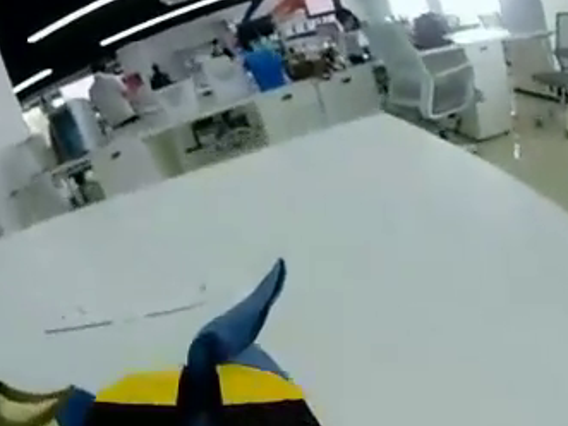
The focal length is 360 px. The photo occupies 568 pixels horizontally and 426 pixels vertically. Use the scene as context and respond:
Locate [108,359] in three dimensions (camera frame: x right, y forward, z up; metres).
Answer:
(-0.194, 0.360, -0.173)

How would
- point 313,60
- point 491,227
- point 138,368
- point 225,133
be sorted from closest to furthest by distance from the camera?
1. point 138,368
2. point 491,227
3. point 313,60
4. point 225,133

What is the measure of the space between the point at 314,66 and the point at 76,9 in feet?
12.95

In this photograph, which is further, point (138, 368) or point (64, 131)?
point (64, 131)

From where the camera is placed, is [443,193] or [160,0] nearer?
[443,193]

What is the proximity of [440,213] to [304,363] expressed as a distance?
10.89 inches

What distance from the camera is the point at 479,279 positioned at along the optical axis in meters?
0.33

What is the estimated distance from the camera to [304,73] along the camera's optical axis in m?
2.31

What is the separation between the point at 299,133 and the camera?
7.526 feet

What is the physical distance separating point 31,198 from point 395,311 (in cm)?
334.8

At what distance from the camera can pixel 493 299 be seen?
0.990ft

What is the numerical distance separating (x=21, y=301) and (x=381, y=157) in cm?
74.3

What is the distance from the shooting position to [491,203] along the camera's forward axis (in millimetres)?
440

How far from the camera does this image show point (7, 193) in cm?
239.6

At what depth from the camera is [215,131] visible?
4996 millimetres

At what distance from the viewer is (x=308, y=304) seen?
0.38 metres

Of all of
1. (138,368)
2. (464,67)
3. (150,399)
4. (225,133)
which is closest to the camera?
(150,399)

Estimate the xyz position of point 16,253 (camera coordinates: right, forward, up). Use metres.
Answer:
(-0.703, 0.774, -0.114)

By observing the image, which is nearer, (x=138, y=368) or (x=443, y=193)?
(x=138, y=368)

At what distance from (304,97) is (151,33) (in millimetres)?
5696

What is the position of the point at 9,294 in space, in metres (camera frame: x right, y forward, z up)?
(-0.537, 0.561, -0.171)

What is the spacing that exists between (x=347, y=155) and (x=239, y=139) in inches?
156.51

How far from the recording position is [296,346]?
330 mm
